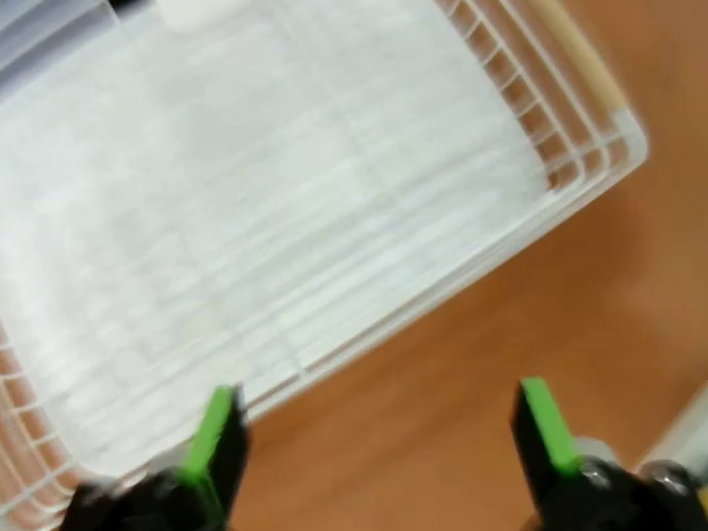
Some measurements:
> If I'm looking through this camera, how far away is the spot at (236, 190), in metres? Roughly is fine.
About 0.35 metres
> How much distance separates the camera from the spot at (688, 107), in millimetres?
About 438 millimetres
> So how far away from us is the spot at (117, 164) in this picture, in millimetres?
About 344 millimetres
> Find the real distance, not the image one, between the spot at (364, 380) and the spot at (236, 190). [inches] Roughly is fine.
About 7 inches
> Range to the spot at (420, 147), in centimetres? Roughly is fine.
About 38 centimetres
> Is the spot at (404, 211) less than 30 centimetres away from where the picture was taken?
No
